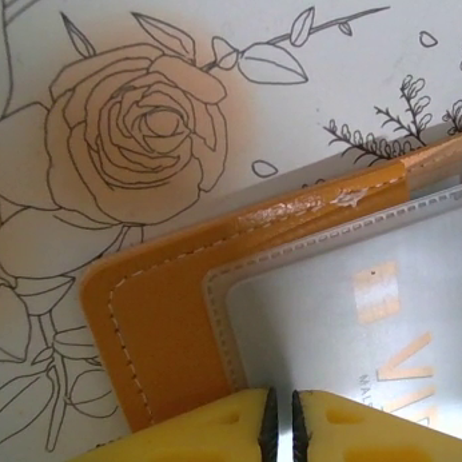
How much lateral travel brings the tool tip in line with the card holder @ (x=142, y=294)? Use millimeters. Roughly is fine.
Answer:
left 22mm
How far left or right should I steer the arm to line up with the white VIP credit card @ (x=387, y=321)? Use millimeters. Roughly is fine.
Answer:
right 19mm
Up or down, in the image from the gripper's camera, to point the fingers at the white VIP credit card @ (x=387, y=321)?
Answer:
up
